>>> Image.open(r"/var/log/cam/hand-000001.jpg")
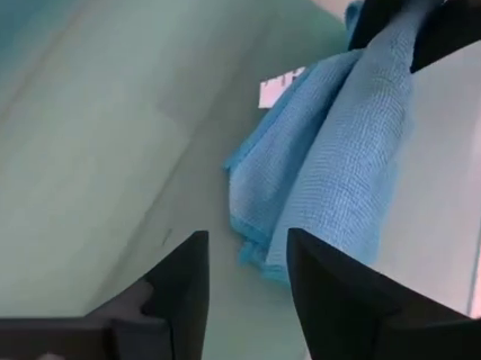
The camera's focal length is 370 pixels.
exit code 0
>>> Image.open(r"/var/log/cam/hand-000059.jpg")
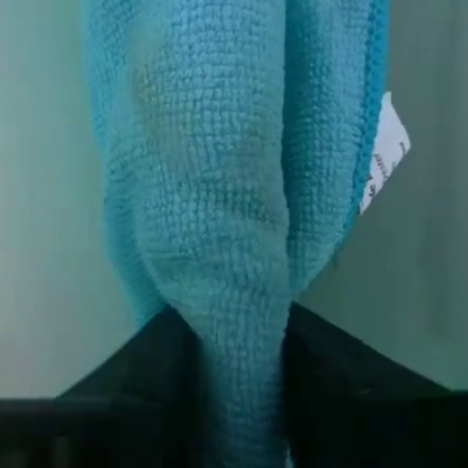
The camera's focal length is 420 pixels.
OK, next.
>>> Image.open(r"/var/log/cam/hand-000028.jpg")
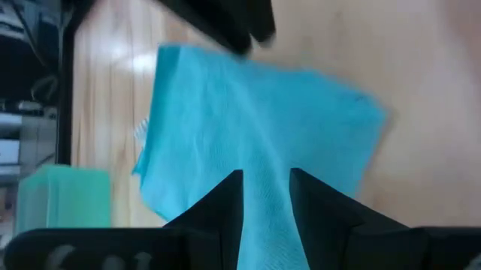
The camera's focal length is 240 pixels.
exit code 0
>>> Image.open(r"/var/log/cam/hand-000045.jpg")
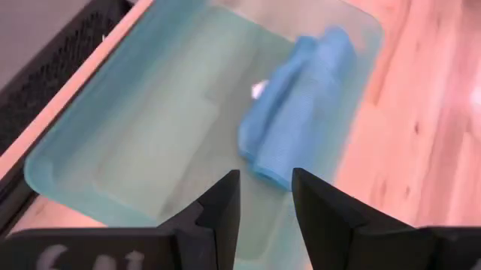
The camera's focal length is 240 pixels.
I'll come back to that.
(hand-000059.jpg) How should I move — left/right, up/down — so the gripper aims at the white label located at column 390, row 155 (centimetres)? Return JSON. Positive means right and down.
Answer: {"right_cm": 4.3, "down_cm": -3.7}
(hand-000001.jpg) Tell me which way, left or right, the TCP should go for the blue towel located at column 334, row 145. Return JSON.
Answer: {"answer": "right"}
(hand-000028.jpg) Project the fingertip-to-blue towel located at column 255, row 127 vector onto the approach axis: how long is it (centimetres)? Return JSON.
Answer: {"answer_cm": 6.2}
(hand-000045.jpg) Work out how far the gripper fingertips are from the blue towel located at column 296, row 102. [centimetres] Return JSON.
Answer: {"answer_cm": 11.9}
